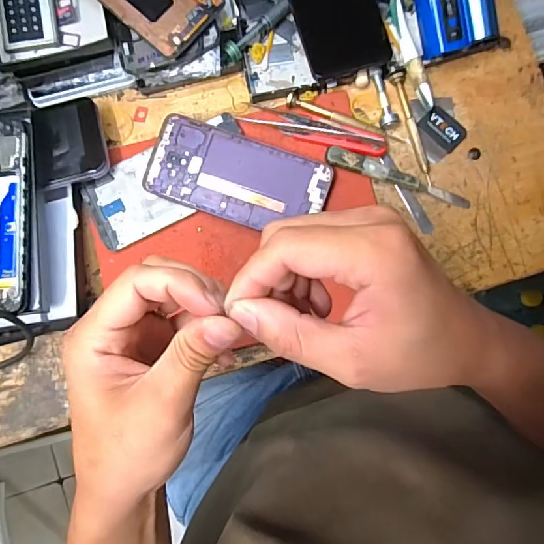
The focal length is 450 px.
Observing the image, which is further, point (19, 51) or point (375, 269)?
point (19, 51)

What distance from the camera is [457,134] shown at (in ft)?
1.315

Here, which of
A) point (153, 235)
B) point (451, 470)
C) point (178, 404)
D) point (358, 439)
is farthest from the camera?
point (153, 235)

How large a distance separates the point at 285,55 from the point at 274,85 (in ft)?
0.097

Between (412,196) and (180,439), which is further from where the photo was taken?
(412,196)

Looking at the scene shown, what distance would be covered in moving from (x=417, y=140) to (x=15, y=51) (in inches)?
13.77

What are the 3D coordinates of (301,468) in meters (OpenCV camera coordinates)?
(0.024, 0.161, 0.368)

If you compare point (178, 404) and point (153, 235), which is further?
point (153, 235)

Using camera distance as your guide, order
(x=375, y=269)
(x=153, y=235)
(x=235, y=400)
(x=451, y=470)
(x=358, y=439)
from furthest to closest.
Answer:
(x=235, y=400) > (x=153, y=235) > (x=358, y=439) > (x=451, y=470) > (x=375, y=269)

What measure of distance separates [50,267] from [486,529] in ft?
1.202

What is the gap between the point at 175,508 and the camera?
57.0cm

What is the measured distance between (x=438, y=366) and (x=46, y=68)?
400 millimetres

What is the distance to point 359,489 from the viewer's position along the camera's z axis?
0.324m

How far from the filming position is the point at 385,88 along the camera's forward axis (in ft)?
1.341

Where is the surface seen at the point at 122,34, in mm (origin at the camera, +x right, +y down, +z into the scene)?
(-126, -200, 379)

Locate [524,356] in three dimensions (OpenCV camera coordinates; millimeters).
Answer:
(130, 44, 233)

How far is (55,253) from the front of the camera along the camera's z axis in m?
0.389

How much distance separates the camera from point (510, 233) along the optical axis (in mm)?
397

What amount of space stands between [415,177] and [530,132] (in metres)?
0.113

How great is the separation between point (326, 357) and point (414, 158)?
0.881 feet

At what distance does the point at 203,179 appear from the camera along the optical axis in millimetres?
401

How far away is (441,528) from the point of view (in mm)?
269

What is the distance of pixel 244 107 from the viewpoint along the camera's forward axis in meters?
0.415
